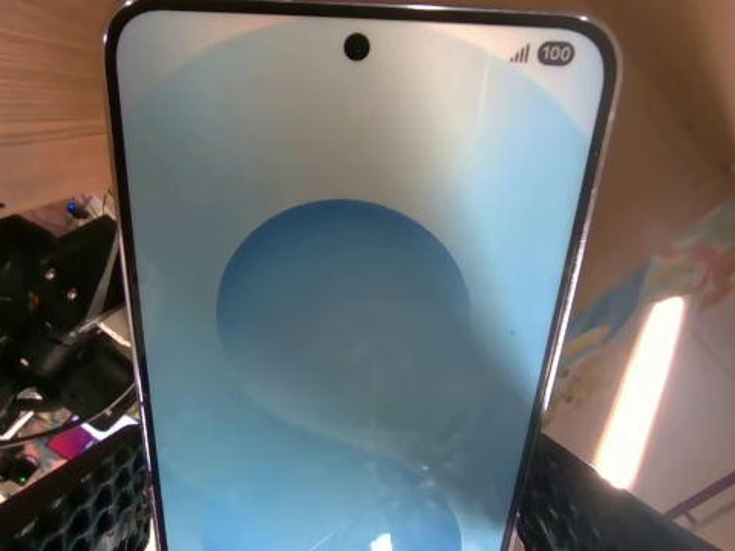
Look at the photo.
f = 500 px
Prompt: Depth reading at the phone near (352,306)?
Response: 7.8 cm

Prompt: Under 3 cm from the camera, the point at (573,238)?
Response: nope

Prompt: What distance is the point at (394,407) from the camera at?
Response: 8.4 cm

